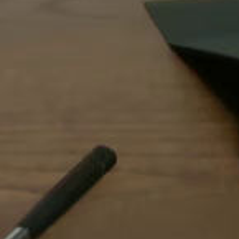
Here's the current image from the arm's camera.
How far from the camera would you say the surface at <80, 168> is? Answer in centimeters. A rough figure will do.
I'd say 34 centimeters.

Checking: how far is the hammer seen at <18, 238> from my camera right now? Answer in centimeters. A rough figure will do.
30 centimeters.

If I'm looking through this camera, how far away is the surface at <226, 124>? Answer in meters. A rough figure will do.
0.38 meters or so.

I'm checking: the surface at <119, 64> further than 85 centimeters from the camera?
no

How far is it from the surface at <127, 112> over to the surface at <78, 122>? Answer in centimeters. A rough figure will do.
Approximately 4 centimeters.

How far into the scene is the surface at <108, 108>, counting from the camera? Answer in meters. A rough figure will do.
It's about 0.40 meters away.

